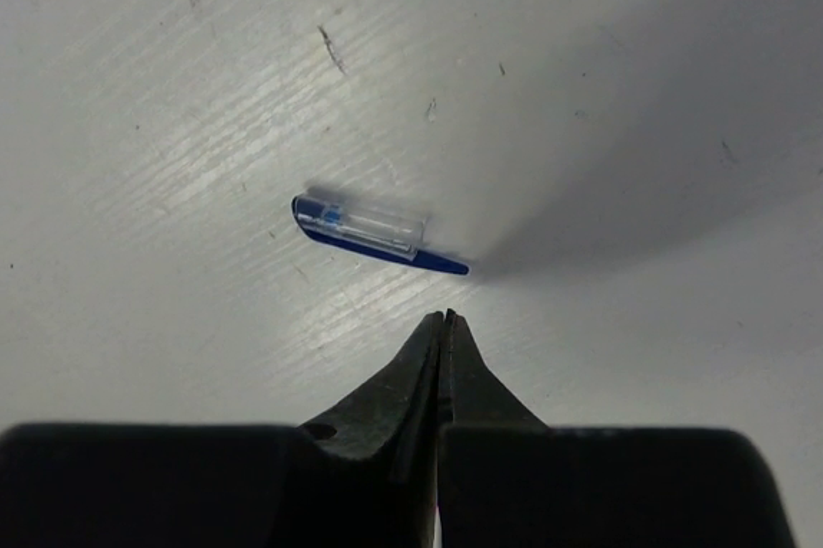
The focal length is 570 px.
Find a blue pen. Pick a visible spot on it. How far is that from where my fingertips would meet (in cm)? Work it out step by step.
Where the fingertips would meet: at (444, 329), depth ~ 14.9 cm
Blue pen: at (362, 230), depth ~ 16.0 cm
Forward = object depth - fingertip depth = 16.0 - 14.9 = 1.1 cm
Right of the fingertips ~ -2.4 cm
Down from the fingertips ~ -2.7 cm
Distance = sqrt(forward**2 + right**2 + down**2) = sqrt(1.1**2 + (-2.4)**2 + (-2.7)**2) = 3.8 cm
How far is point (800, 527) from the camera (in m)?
0.195
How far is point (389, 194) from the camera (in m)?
0.155
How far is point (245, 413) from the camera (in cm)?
19.7
